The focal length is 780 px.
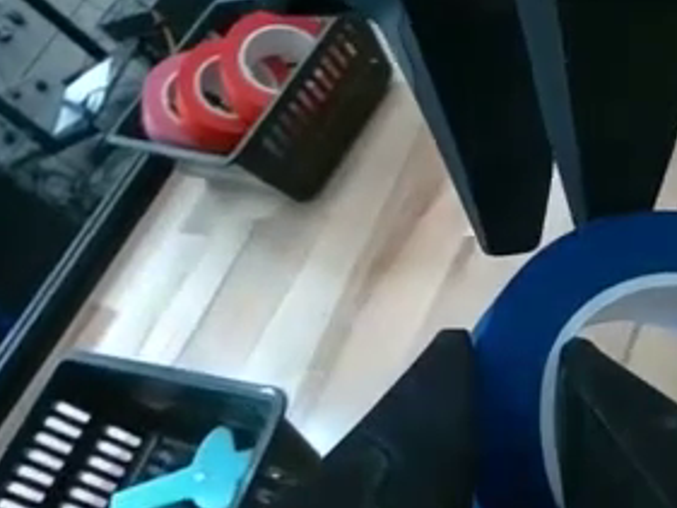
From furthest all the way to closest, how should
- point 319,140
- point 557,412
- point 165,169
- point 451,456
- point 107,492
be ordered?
point 165,169
point 319,140
point 107,492
point 557,412
point 451,456

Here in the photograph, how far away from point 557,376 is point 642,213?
0.100ft

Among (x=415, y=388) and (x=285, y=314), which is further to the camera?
(x=285, y=314)

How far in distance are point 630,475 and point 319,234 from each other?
12.03 inches

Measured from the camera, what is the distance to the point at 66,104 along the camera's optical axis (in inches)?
144.90

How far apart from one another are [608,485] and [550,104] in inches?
2.35

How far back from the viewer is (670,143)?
0.370 feet

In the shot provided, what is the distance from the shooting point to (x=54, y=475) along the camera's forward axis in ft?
1.110

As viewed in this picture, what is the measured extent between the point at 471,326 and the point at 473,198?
0.434ft

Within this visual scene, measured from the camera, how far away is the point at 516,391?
0.100m

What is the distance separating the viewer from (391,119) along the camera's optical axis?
386 mm

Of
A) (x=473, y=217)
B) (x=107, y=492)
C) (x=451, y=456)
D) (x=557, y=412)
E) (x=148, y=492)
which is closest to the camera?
(x=451, y=456)

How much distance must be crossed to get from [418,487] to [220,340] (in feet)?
1.037

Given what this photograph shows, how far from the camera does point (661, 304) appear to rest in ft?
0.369

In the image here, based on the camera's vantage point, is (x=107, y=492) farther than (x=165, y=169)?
No

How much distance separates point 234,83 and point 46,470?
200mm

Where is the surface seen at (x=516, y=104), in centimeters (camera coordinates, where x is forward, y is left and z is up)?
(15.4, -3.6, 3.0)

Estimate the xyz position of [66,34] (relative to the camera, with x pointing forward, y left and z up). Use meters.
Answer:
(3.741, 1.230, 1.010)

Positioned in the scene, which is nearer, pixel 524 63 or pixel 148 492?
pixel 524 63

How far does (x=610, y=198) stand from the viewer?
11.3cm

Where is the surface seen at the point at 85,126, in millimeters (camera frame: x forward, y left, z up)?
(3410, 1039, 536)

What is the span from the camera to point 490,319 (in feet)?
0.341

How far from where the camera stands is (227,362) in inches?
14.18
